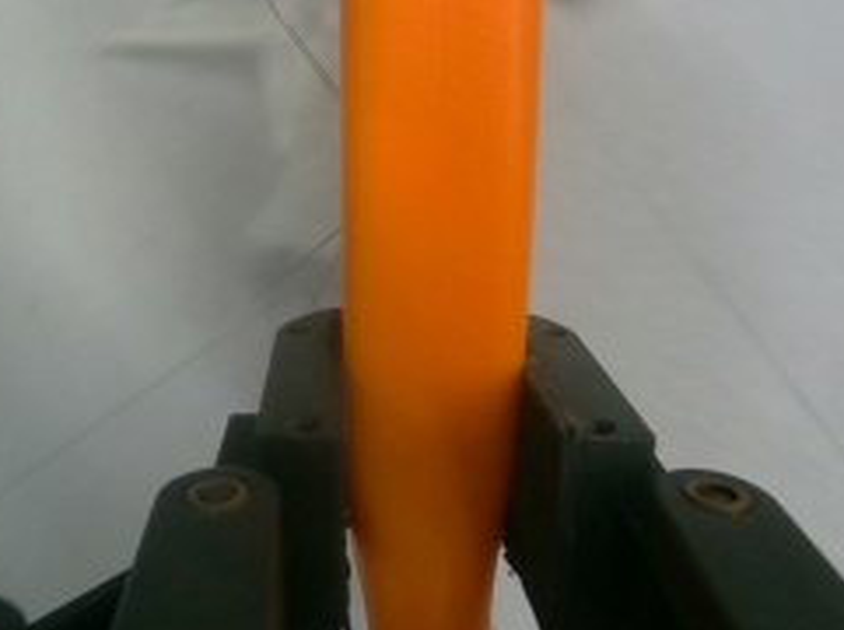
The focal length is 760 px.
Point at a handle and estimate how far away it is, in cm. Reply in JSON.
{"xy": [436, 176], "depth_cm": 8.3}
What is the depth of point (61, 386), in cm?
17.4
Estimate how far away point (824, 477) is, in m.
0.179
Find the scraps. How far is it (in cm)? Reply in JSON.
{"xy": [222, 19], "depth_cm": 18.4}
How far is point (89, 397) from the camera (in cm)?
17.4
